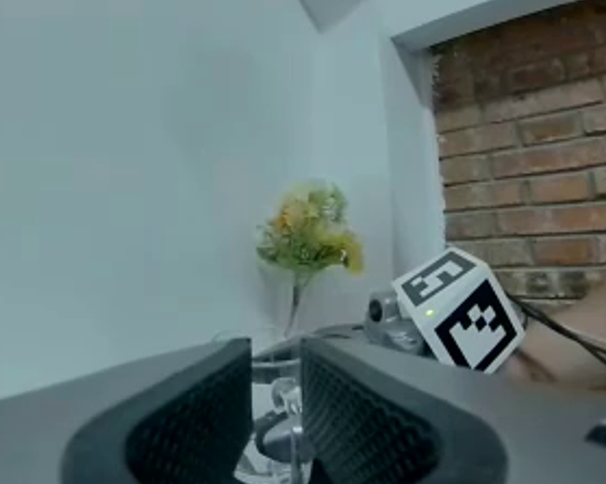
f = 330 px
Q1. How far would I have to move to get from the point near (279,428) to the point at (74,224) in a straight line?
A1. approximately 307 mm

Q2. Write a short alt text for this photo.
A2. A gripper's dark, textured fingers point toward a corner with yellow flowers, a cube with black-and-white markers and a brick wall.

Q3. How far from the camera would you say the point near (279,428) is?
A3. approximately 183 mm

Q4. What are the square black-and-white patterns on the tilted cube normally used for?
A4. Patterns like these are normally used as markers that help a camera work out where something is and which way it's facing.

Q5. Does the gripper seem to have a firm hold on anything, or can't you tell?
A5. It's hard to tell, because something clear and shiny shows in the gap between the fingers, but it may just be behind them.

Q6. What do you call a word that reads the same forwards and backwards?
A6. A palindrome

